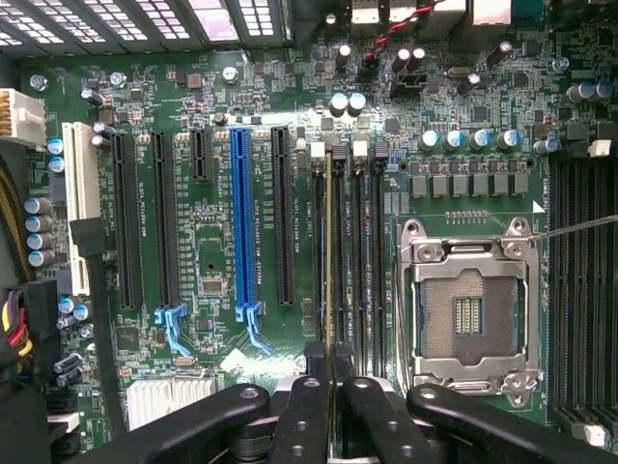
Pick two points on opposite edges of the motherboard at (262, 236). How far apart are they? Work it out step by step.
Actual span ≈ 28.2 cm
Opposite edges: (33, 248), (574, 222)
Span in the image = √((574 − 33)² + (248 − 222)²) = 542 px
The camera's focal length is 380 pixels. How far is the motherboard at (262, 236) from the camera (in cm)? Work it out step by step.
Distance = focal length × actual span ÷ span in the image = 380 × 28.2 ÷ 542 = 19.8 cm
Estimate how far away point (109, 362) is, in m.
0.199
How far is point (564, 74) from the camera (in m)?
0.196
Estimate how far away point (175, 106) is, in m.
0.198
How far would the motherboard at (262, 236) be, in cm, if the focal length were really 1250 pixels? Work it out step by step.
Distance = focal length × actual span ÷ span in the image = 1250 × 28.2 ÷ 542 = 65.0 cm
